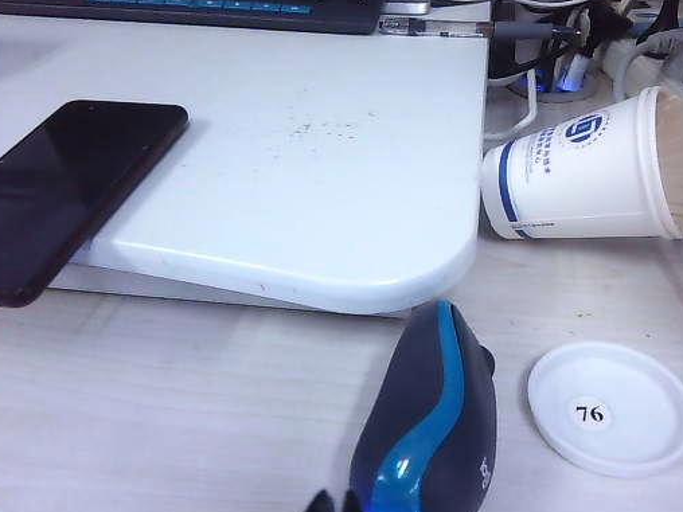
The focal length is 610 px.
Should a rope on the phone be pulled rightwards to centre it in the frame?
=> yes
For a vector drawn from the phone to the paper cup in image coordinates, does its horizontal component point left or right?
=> right
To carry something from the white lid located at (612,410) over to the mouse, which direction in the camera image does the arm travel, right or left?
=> left
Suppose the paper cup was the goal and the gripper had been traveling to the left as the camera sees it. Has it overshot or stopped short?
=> overshot
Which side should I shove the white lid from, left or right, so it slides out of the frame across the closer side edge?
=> left
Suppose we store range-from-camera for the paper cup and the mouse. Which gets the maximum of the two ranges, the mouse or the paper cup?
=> the paper cup
